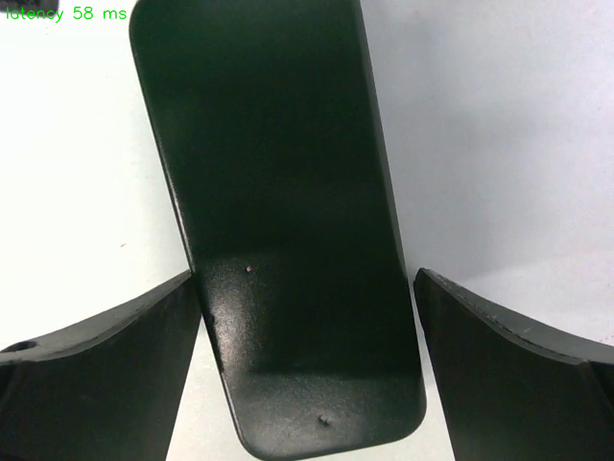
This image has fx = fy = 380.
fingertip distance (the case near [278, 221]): 3.7 cm
